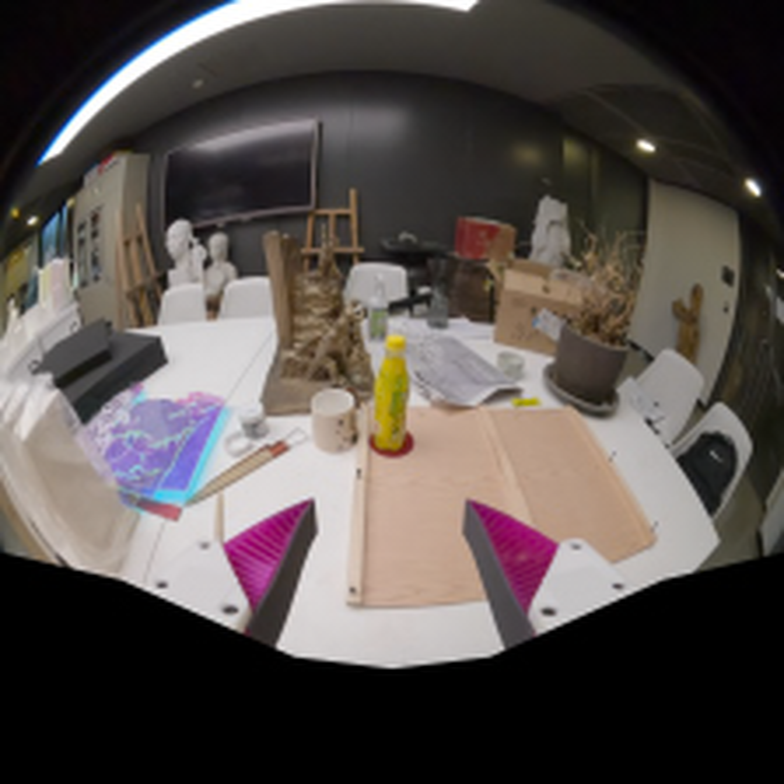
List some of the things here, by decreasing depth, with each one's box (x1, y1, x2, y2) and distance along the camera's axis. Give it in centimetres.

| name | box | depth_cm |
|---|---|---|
| cardboard box | [455, 217, 518, 259] | 203.5 |
| white chair | [343, 262, 410, 304] | 190.7 |
| black television | [164, 119, 318, 228] | 183.4 |
| white chair | [158, 284, 206, 326] | 157.2 |
| white chair | [217, 276, 273, 318] | 151.9 |
| cardboard box | [494, 270, 581, 357] | 96.5 |
| newspaper | [410, 336, 522, 406] | 88.0 |
| brown wooden sculpture | [262, 231, 374, 416] | 75.0 |
| potted dried plant | [553, 231, 644, 406] | 66.0 |
| wooden board | [350, 410, 654, 606] | 56.3 |
| white mug | [312, 388, 357, 452] | 54.2 |
| yellow bottle | [374, 336, 410, 452] | 51.0 |
| colorful printed sheet | [88, 385, 231, 518] | 48.3 |

